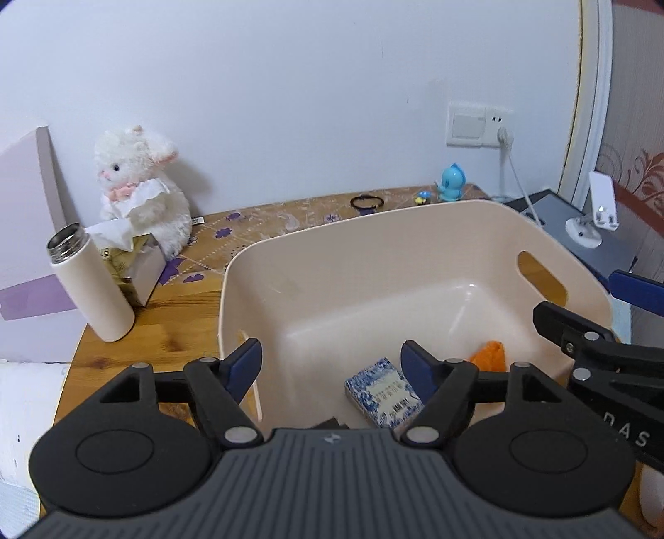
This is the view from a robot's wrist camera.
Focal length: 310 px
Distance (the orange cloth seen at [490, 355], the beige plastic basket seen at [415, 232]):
14 centimetres
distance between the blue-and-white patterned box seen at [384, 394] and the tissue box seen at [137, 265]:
35 centimetres
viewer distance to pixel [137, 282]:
36 centimetres
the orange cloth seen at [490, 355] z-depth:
26 centimetres
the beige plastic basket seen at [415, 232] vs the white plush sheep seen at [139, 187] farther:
the white plush sheep
